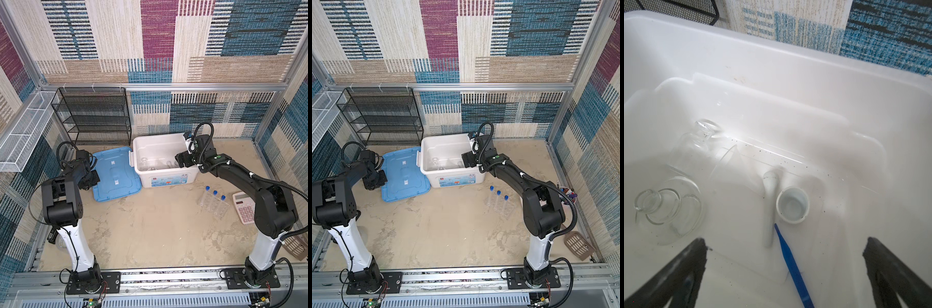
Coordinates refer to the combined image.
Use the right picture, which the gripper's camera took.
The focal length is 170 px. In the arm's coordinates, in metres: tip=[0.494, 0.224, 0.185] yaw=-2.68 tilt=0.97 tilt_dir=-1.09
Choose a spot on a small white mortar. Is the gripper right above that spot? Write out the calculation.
Small white mortar: at (792, 204)
Going straight down, the gripper lands at: (787, 252)
Offset right in the image ≈ 0.009 m
Offset up in the image ≈ 0.058 m
Image right, in the arm's axes = (cos(yaw), sin(yaw)) = (cos(-2.68), sin(-2.68)) = (-0.895, -0.445)
Image up, in the arm's axes = (-sin(yaw), cos(yaw)) = (0.445, -0.895)
Move = offset right · image right + offset up · image up = 0.009 · (-0.895, -0.445) + 0.058 · (0.445, -0.895) = (0.018, -0.056) m
New position = tip + move = (0.494, 0.224) + (0.018, -0.056) = (0.512, 0.168) m
Length of the move = √(0.018² + (-0.056)²) = 0.059 m
Lined up (within 0.02 m)? 0.059 ≥ 0.02, so no
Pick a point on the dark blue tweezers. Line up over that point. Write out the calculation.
Dark blue tweezers: at (792, 263)
Going straight down, the gripper lands at: (787, 252)
Offset right in the image ≈ 0.007 m
Offset up in the image ≈ -0.013 m
Image right, in the arm's axes = (cos(yaw), sin(yaw)) = (cos(-2.68), sin(-2.68)) = (-0.895, -0.445)
Image up, in the arm's axes = (-sin(yaw), cos(yaw)) = (0.445, -0.895)
Move = offset right · image right + offset up · image up = 0.007 · (-0.895, -0.445) + (-0.013) · (0.445, -0.895) = (-0.012, 0.009) m
New position = tip + move = (0.494, 0.224) + (-0.012, 0.009) = (0.482, 0.233) m
Length of the move = √((-0.012)² + 0.009²) = 0.015 m
Already lined up (within 0.02 m)? 0.015 < 0.02, so yes
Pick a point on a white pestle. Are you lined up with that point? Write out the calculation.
White pestle: at (769, 213)
Going straight down, the gripper lands at: (787, 252)
Offset right in the image ≈ -0.026 m
Offset up in the image ≈ 0.047 m
Image right, in the arm's axes = (cos(yaw), sin(yaw)) = (cos(-2.68), sin(-2.68)) = (-0.895, -0.445)
Image up, in the arm's axes = (-sin(yaw), cos(yaw)) = (0.445, -0.895)
Move = offset right · image right + offset up · image up = -0.026 · (-0.895, -0.445) + 0.047 · (0.445, -0.895) = (0.044, -0.030) m
New position = tip + move = (0.494, 0.224) + (0.044, -0.030) = (0.538, 0.194) m
Length of the move = √(0.044² + (-0.030)²) = 0.053 m
Lined up (within 0.02 m)? 0.053 ≥ 0.02, so no
